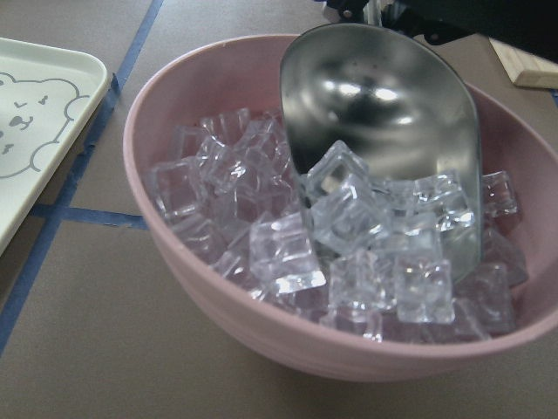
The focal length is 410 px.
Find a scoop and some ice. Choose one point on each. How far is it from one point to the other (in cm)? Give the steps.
Scoop: pixel (364, 86), depth: about 21.9 cm
Ice: pixel (499, 195), depth: about 20.4 cm
Difference in the image plane: about 8.8 cm
Depth difference = 21.9 - 20.4 = 1.5 cm
Total distance = sqrt(difference in the image plane^2 + depth difference^2) = sqrt(8.8^2 + 1.5^2) = 8.9 cm
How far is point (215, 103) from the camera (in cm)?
22.8
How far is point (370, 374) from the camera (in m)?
0.138
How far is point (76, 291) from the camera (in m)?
0.231
